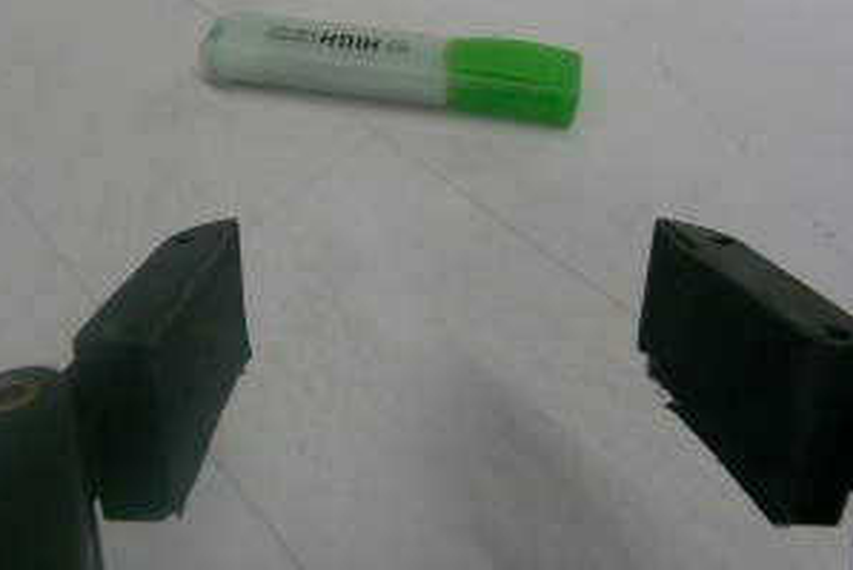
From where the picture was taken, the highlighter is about 18.6 centimeters away.
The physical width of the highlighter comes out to 2.1 centimeters.
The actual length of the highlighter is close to 11.8 centimeters.
